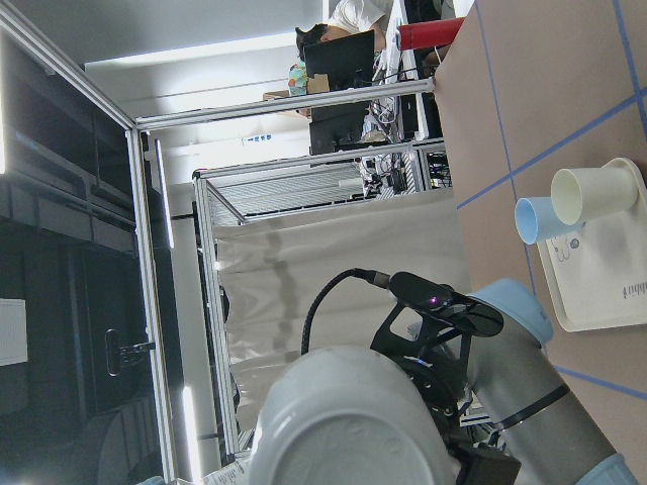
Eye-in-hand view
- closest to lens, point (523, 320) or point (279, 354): point (523, 320)
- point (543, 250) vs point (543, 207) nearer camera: point (543, 207)
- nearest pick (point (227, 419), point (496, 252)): point (496, 252)
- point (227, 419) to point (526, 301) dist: 1679 mm
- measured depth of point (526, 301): 441 mm
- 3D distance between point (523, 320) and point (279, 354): 1585 mm
